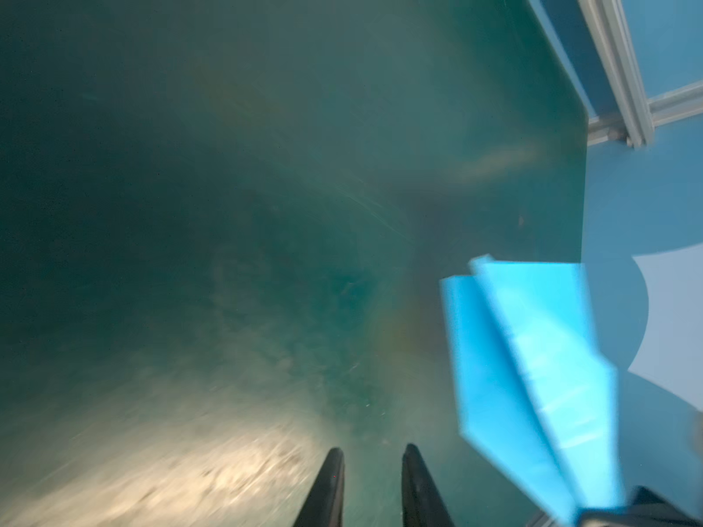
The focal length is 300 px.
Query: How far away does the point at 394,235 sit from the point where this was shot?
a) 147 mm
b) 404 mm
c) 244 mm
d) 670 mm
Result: c)
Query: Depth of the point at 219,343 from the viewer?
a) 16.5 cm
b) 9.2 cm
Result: a)
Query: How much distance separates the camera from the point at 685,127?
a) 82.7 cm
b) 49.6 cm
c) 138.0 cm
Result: b)
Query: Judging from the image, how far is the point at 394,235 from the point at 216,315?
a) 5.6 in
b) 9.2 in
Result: a)
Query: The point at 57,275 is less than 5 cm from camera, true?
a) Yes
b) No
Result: b)
